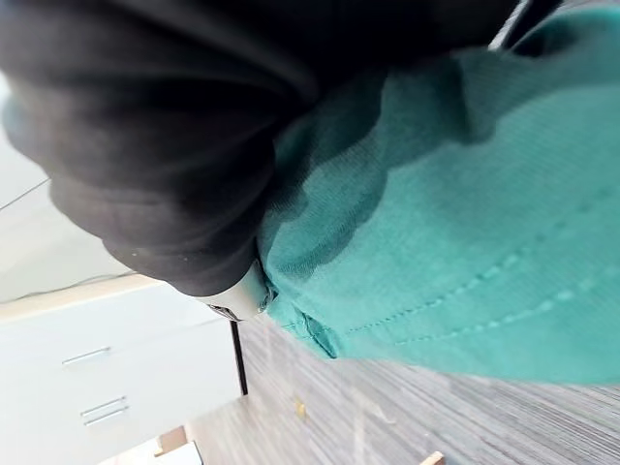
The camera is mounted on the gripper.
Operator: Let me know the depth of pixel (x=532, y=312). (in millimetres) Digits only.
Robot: 65
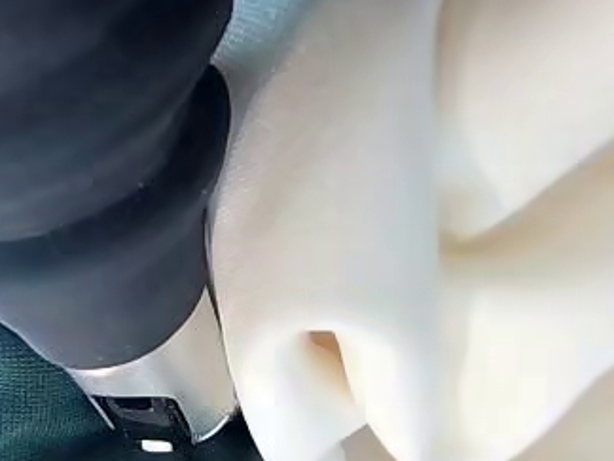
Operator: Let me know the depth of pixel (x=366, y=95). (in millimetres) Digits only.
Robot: 65
